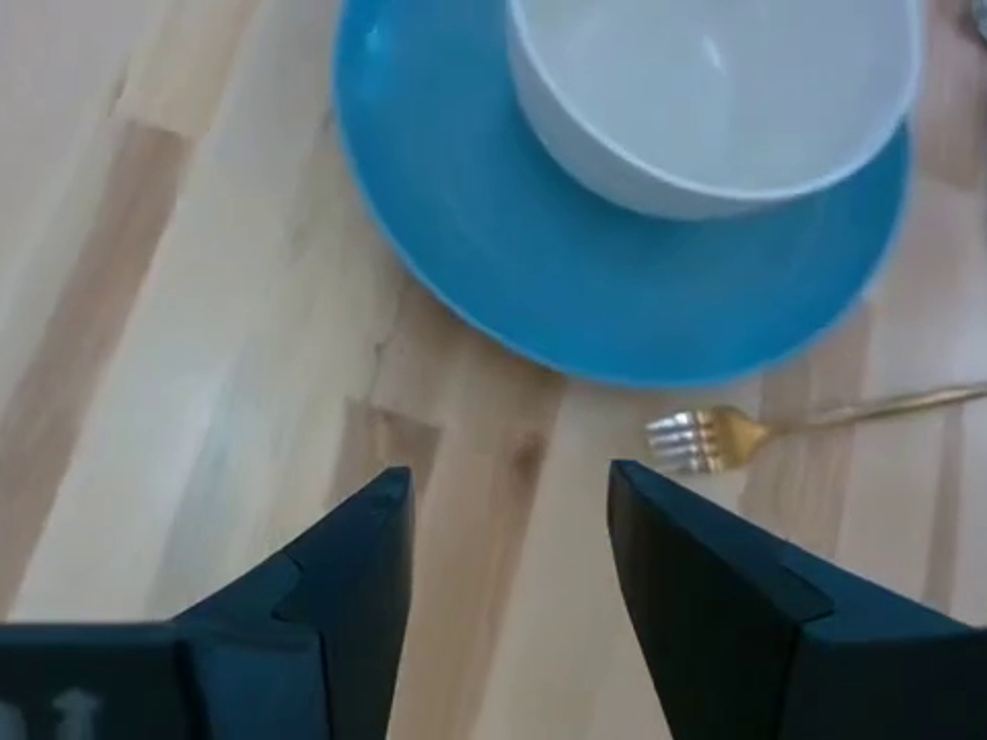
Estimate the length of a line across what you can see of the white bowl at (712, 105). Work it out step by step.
Actual span ≈ 13.2 cm
Edge pixels: (525, 109), (907, 109)
Apparent span = 907 - 525 = 382 px
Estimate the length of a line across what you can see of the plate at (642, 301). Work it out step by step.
Actual span ≈ 21.8 cm
Edge pixels: (340, 127), (862, 289)
Apparent span = √((862 - 340)² + (289 - 127)²) = 547 px
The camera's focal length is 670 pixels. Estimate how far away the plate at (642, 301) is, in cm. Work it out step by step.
Depth = focal length · actual span / apparent span = 670 · 21.8 / 547 = 26.7 cm
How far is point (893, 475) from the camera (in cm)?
29.4
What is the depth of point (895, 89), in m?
0.232
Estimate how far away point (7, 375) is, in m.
0.248
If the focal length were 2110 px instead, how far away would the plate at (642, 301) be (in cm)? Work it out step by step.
Depth = focal length · actual span / apparent span = 2110 · 21.8 / 547 = 84.1 cm
